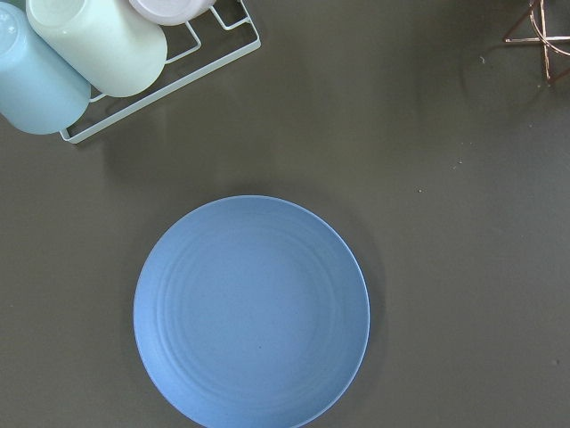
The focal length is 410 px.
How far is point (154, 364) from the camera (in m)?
0.40
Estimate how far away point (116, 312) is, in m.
0.43
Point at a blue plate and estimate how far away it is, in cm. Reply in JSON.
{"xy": [252, 309], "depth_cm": 41.5}
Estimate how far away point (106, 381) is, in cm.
42.5
